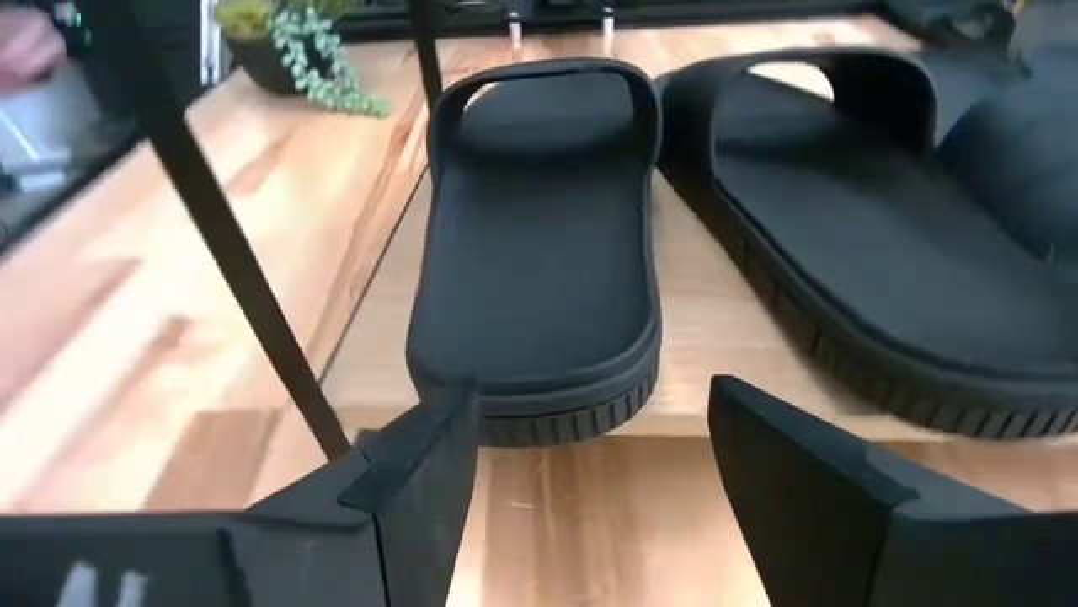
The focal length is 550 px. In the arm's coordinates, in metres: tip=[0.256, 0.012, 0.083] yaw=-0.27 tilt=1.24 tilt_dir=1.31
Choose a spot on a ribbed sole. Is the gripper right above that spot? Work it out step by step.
Ribbed sole: pixel (933, 412)
Going straight down, the gripper lands: below the image
Gap right in the image ≈ 0.091 m
Gap up in the image ≈ 0.022 m
Image right, in the arm's axes = (cos(yaw), sin(yaw)) = (cos(-0.27), sin(-0.27)) = (0.964, -0.267)
Image up, in the arm's axes = (-sin(yaw), cos(yaw)) = (0.267, 0.964)
Move = gap right × image right + gap up × image up = 0.091 × (0.964, -0.267) + 0.022 × (0.267, 0.964) = (0.094, -0.003) m
New position = tip + move = (0.256, 0.012) + (0.094, -0.003) = (0.350, 0.009) m
Length of the move = √(0.094² + (-0.003)²) = 0.094 m
Lined up (within 0.02 m)? 0.094 ≥ 0.02, so no
